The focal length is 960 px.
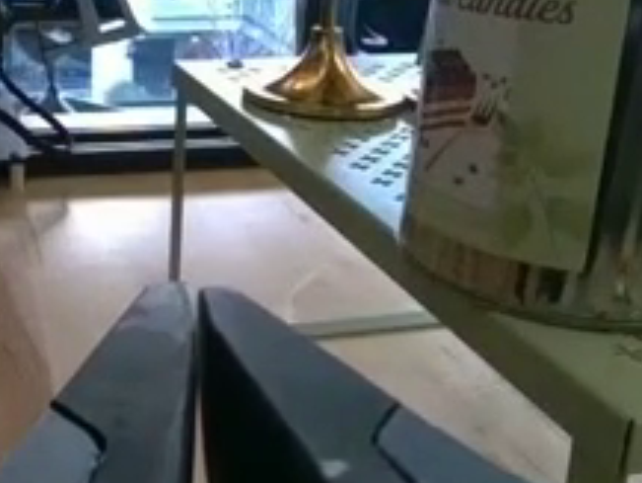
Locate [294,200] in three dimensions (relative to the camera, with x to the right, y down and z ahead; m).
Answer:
(-0.023, -0.032, 0.736)

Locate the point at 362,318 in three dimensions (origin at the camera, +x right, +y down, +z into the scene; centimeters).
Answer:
(2.0, 4.3, 56.8)

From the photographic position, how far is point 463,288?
0.768ft

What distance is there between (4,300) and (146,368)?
19.16 inches

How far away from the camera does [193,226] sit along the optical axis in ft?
2.210

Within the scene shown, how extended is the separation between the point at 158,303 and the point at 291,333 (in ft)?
0.050

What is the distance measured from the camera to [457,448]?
0.238ft

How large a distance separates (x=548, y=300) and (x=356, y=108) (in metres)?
0.189

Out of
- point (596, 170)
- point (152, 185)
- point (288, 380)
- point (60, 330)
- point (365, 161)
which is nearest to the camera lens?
point (288, 380)

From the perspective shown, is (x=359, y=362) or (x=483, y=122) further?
(x=359, y=362)

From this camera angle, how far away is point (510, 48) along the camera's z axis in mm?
205

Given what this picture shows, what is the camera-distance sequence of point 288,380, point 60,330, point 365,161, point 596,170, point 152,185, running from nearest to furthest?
point 288,380
point 596,170
point 365,161
point 60,330
point 152,185

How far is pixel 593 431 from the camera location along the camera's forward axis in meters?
0.200

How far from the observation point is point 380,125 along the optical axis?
1.259 ft

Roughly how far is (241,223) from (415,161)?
17.62 inches

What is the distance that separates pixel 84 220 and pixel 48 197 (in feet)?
0.181

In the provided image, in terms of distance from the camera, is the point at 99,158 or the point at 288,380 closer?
the point at 288,380

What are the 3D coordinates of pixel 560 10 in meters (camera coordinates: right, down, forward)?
(0.046, -0.046, 0.198)

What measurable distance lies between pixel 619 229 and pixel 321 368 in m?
0.141

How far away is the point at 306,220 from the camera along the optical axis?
2.294 feet

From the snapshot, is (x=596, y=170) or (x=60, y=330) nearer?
(x=596, y=170)

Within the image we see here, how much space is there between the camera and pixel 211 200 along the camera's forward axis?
72.2 cm

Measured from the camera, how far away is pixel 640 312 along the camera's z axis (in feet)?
0.730
